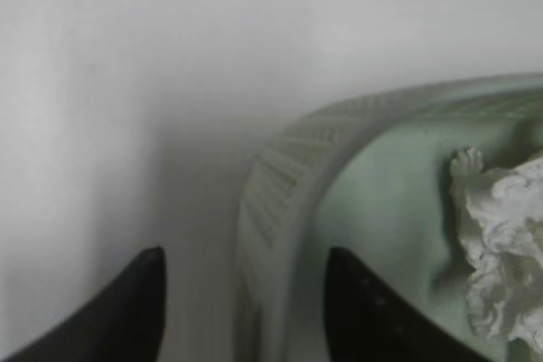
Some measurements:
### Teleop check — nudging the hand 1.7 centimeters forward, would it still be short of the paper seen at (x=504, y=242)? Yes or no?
yes

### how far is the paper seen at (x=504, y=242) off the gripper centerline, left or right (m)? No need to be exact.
right: 0.09 meters

